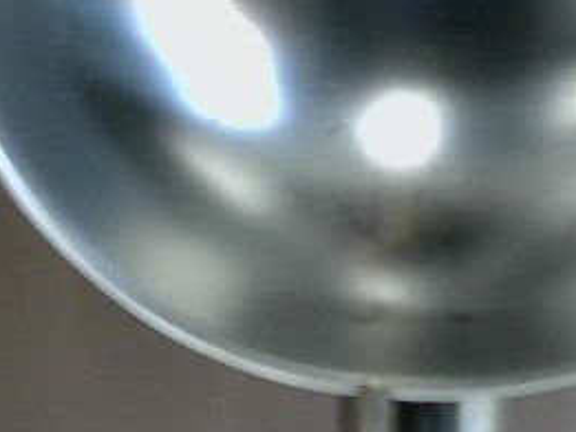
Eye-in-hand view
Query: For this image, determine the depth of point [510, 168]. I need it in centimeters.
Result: Depth: 13.7 centimeters.
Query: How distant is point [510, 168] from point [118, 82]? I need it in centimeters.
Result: It's about 5.3 centimeters.
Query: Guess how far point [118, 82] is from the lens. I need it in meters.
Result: Close to 0.132 meters.
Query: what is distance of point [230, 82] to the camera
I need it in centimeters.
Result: It's about 13.9 centimeters away.
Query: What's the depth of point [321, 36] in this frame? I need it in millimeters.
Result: It's roughly 142 millimeters from the lens.
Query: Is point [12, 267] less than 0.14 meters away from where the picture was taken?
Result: Nope.
